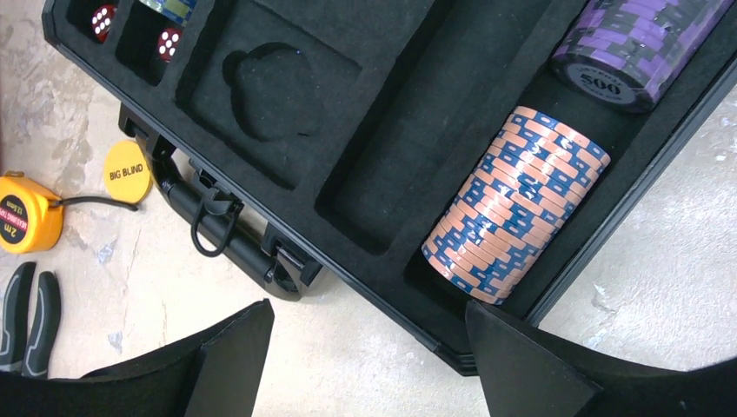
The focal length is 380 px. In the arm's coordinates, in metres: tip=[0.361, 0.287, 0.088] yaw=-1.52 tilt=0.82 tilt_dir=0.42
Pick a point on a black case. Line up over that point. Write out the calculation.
Black case: pixel (382, 84)
Spot straight below the gripper: (386, 295)
Offset right in the picture ≈ 0.001 m
Offset up in the picture ≈ 0.091 m
Picture right, in the arm's axes = (cos(yaw), sin(yaw)) = (cos(-1.52), sin(-1.52)) = (0.051, -0.999)
Picture up, in the arm's axes = (-sin(yaw), cos(yaw)) = (0.999, 0.051)
Move = offset right × picture right + offset up × picture up = 0.001 × (0.051, -0.999) + 0.091 × (0.999, 0.051) = (0.091, 0.004) m
Target = tip + move = (0.361, 0.287) + (0.091, 0.004) = (0.452, 0.291) m
Distance to move = √(0.091² + 0.004²) = 0.091 m
Lined up already (within 0.02 m)? 0.091 ≥ 0.02, so no
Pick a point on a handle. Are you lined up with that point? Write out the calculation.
Handle: pixel (47, 317)
Spot straight below the gripper: (386, 295)
Offset right in the picture ≈ -0.311 m
Offset up in the picture ≈ -0.047 m
Picture right, in the arm's axes = (cos(yaw), sin(yaw)) = (cos(-1.52), sin(-1.52)) = (0.051, -0.999)
Picture up, in the arm's axes = (-sin(yaw), cos(yaw)) = (0.999, 0.051)
Move = offset right × picture right + offset up × picture up = -0.311 × (0.051, -0.999) + (-0.047) × (0.999, 0.051) = (-0.063, 0.308) m
Target = tip + move = (0.361, 0.287) + (-0.063, 0.308) = (0.298, 0.595) m
Distance to move = √((-0.063)² + 0.308²) = 0.314 m
Lined up (within 0.02 m)? 0.314 ≥ 0.02, so no
